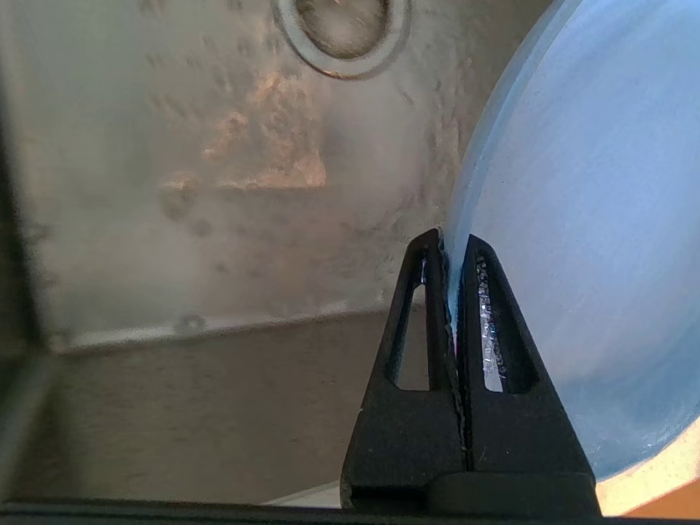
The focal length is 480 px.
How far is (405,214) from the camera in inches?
17.33

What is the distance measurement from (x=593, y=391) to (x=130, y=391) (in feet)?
0.903

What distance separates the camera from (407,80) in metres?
0.399

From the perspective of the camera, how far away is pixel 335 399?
31.3 centimetres

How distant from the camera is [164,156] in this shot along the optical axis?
34.6cm

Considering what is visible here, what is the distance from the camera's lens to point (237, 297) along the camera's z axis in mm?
396

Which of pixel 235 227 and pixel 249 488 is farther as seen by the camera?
pixel 235 227

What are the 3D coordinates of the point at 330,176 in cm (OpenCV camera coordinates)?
(-1.5, -7.1, 39.7)

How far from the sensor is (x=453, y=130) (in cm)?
43.2

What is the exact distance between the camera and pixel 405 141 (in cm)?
41.6

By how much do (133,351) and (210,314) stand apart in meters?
0.060

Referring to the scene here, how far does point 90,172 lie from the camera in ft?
1.088

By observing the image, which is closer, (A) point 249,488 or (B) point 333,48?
(A) point 249,488

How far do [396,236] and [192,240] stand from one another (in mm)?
178

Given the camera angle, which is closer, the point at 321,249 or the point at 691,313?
the point at 691,313

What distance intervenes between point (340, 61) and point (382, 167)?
0.092m

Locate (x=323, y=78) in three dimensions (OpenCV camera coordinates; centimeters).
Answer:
(-2.0, -14.3, 37.2)

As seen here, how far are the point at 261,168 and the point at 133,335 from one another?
0.159 meters

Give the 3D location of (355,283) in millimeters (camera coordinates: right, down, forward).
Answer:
(6, 19, 439)

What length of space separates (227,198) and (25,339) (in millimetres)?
162

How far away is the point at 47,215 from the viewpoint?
0.329 m
